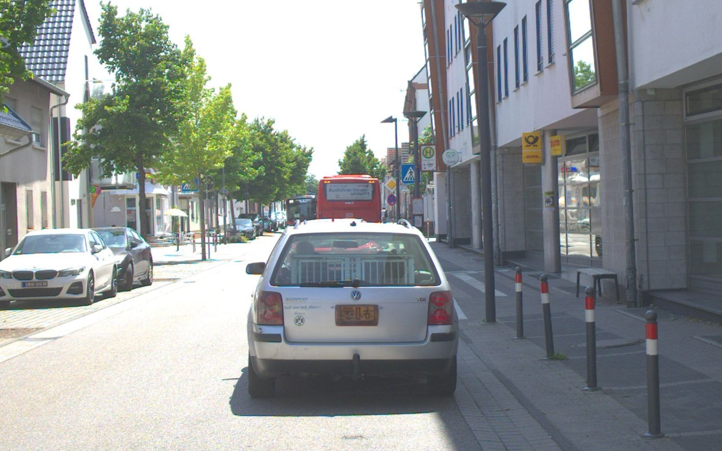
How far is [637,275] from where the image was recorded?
2308 centimetres

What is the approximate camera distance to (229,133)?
192 ft

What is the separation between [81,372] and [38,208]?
3304cm

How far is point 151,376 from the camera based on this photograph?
14735mm

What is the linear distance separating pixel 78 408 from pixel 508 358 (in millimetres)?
5143

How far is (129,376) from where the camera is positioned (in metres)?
14.8

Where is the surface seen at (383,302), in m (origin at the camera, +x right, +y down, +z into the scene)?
(0.17, 0.58, 11.68)

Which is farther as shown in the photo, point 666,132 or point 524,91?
point 524,91

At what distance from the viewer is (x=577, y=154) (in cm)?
3620

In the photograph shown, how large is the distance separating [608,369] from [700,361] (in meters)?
1.69

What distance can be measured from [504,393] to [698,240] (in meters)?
9.22

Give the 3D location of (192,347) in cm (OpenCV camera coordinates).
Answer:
(-196, 140, 1794)

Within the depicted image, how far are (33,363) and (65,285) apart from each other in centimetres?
1146

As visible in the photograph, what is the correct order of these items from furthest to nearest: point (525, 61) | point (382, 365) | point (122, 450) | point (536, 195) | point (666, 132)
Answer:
1. point (536, 195)
2. point (525, 61)
3. point (666, 132)
4. point (382, 365)
5. point (122, 450)

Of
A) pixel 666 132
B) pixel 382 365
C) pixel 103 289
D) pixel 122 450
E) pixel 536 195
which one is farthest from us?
pixel 536 195

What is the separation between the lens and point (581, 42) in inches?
1103

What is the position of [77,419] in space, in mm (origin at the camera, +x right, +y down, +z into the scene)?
(-2164, 1476, 11763)

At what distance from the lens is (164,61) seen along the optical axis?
40.2 m

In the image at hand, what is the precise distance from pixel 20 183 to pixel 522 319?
28765 millimetres

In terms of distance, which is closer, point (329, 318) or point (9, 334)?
point (329, 318)

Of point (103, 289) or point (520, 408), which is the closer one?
point (520, 408)

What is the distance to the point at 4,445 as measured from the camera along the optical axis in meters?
10.6

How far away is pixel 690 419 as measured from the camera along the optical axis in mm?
10862
